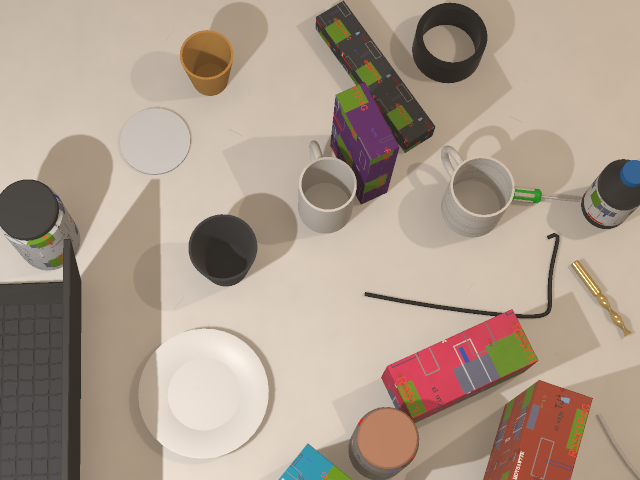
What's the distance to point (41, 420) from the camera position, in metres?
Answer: Roughly 1.42 meters from the viewpoint.
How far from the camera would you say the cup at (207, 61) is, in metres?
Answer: I'd estimate 1.56 meters.
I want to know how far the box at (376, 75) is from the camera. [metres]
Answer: It's about 1.53 meters away.
